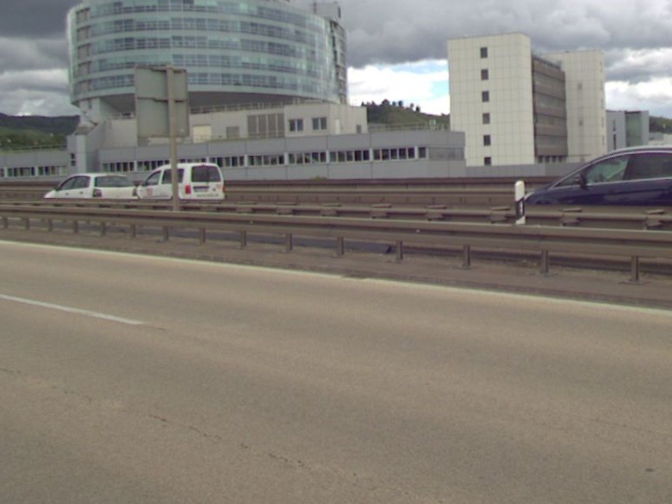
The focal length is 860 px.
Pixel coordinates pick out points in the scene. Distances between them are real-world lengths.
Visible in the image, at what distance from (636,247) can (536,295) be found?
4.23ft

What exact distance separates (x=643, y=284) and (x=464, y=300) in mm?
2150

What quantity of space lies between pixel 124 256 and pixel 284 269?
4.46 metres

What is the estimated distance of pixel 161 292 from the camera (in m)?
11.3

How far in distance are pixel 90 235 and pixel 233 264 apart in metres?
7.25

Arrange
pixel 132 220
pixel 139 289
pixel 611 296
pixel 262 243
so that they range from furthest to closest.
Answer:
1. pixel 132 220
2. pixel 262 243
3. pixel 139 289
4. pixel 611 296

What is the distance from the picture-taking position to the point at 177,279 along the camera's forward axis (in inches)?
492

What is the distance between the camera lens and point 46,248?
18.7 meters

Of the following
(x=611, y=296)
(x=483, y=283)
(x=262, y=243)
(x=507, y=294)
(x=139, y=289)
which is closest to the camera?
(x=611, y=296)

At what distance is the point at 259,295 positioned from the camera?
419 inches

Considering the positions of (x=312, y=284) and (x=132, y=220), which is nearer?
(x=312, y=284)

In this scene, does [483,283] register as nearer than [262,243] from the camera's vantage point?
Yes

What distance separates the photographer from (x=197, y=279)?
12503 millimetres

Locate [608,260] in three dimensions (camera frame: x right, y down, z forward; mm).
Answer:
(3616, 118, 11130)

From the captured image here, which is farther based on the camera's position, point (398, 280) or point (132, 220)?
point (132, 220)

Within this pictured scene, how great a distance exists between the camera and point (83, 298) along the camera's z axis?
1102 centimetres

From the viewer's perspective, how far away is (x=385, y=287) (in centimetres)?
1104

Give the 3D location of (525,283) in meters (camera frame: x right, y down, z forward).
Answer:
(2.32, 0.39, 10.40)

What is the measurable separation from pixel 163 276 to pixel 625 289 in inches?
265

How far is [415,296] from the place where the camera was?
1007 centimetres

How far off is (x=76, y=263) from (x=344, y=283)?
601 centimetres

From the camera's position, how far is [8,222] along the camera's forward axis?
24.1m

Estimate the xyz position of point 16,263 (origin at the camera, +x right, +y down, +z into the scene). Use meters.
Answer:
(-5.51, 0.15, 15.81)
